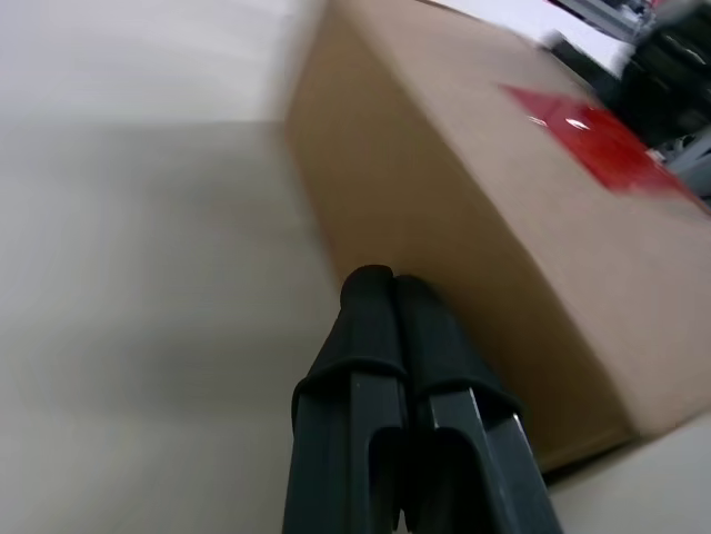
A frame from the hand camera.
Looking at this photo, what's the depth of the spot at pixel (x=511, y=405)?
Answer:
61 millimeters
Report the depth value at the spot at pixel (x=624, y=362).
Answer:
67 millimeters
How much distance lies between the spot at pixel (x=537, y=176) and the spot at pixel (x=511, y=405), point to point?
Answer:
56 millimeters
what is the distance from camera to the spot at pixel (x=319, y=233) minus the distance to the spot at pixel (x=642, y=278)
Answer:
58 millimeters
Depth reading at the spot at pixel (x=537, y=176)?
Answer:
96 millimeters
